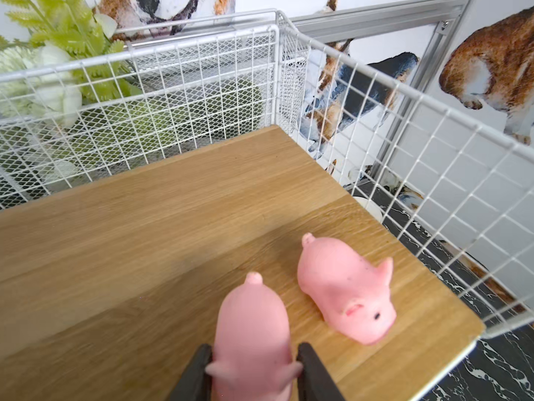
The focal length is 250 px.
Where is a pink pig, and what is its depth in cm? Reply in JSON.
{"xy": [255, 327], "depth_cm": 7.9}
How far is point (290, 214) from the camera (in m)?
0.16
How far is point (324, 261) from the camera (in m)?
0.11
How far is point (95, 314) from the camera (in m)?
0.12
